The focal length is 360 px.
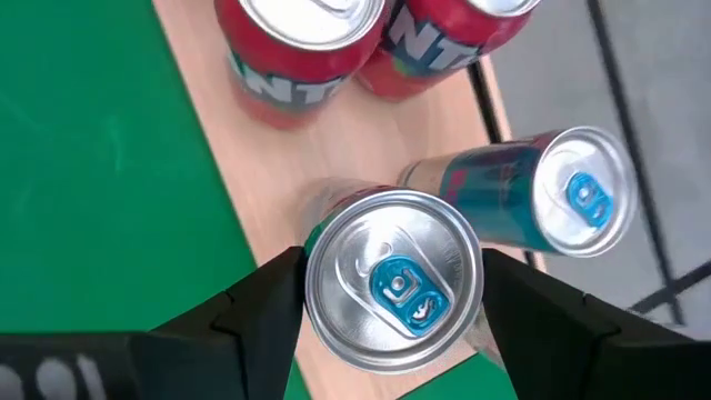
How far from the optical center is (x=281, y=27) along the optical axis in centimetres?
11.4

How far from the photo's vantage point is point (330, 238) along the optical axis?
9.6cm

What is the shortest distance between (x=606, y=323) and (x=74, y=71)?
0.311 metres

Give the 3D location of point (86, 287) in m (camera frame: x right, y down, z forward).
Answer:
(-0.184, 0.057, 0.240)

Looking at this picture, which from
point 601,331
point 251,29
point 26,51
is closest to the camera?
point 601,331

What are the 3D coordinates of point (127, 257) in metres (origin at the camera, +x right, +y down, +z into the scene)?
(-0.160, 0.038, 0.247)

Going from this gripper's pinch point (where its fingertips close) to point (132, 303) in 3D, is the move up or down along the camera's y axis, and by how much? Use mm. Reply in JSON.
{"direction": "down", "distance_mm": 52}

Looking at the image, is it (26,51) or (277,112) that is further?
(26,51)

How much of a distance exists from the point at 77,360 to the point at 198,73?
22.0 cm

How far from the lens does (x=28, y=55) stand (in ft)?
0.756

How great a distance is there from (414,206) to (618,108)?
1552mm

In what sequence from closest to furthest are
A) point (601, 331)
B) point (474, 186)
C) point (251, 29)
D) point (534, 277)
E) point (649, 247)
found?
point (601, 331) < point (534, 277) < point (251, 29) < point (474, 186) < point (649, 247)

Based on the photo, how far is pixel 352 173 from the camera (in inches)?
9.81

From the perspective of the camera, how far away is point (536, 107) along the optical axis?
117.7cm

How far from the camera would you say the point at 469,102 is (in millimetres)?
276

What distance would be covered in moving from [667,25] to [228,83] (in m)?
1.815

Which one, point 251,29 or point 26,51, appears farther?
point 26,51

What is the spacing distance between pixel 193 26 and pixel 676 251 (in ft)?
5.998

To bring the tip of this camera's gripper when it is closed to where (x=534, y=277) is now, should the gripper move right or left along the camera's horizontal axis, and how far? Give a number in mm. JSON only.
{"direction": "right", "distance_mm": 30}

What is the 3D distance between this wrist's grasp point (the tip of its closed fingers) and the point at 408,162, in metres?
0.161

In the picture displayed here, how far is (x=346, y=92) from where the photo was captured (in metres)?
0.247

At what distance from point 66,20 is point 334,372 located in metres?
0.298

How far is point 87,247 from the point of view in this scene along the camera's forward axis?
24.0 cm

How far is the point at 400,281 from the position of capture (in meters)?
0.098

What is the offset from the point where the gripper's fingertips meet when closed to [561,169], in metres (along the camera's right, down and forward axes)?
(0.068, -0.031, 0.029)

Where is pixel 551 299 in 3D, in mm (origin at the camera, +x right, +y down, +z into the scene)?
(39, 20, 72)

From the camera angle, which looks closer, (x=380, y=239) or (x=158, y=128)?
(x=380, y=239)
